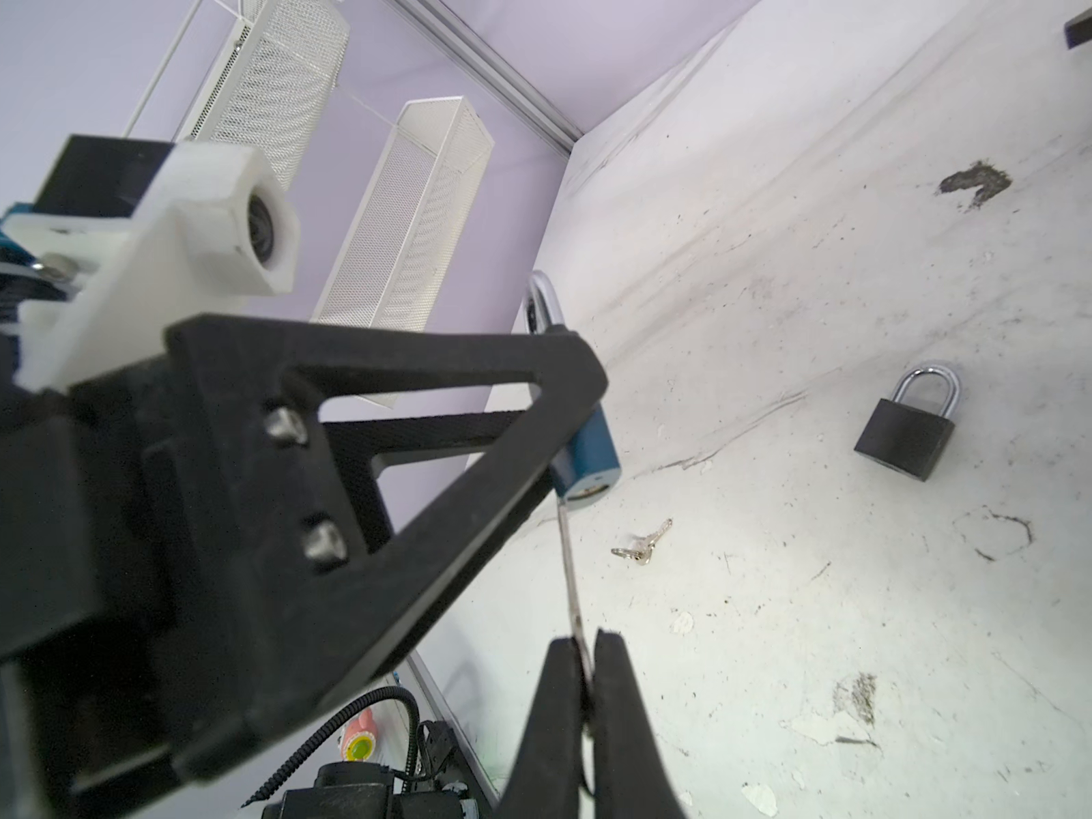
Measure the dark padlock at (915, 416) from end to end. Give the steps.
Real span ≈ 5.3 cm
Edges: (889, 467), (942, 365)
Span in pixels = sqrt((942 - 889)^2 + (467 - 365)^2) = 115 px
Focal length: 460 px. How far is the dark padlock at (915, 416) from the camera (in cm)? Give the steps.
Depth = focal length * real span / span in pixels = 460 * 5.3 / 115 = 21.2 cm
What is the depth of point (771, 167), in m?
0.363
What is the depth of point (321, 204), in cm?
55.2
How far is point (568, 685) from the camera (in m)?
0.077
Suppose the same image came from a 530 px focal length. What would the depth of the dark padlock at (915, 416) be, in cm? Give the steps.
Depth = focal length * real span / span in pixels = 530 * 5.3 / 115 = 24.4 cm
